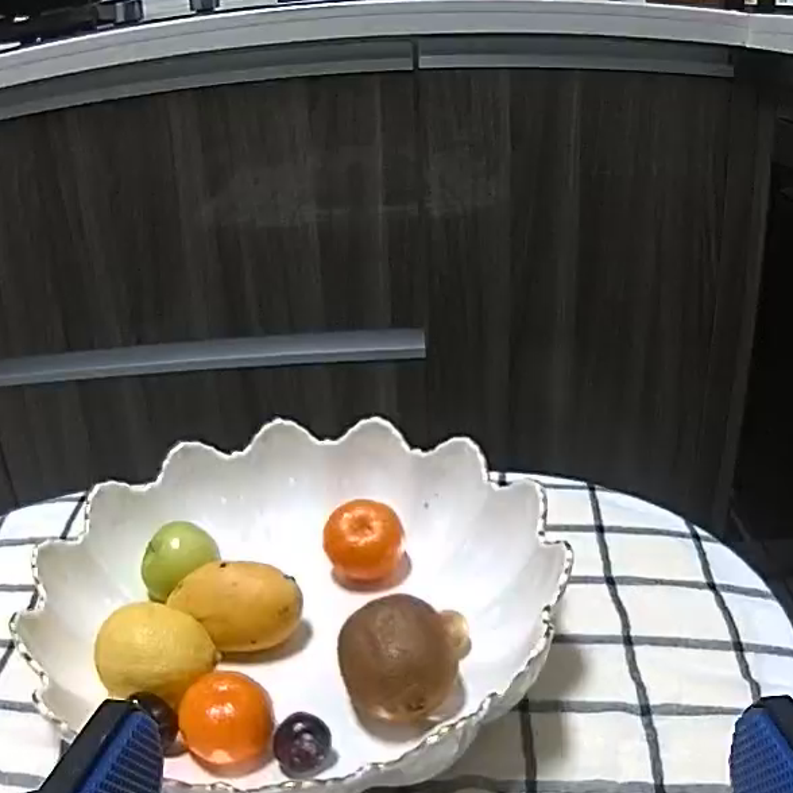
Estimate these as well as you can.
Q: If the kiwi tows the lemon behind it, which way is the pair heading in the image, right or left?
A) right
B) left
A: A)
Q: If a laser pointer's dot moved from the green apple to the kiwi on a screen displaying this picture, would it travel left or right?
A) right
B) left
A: A)
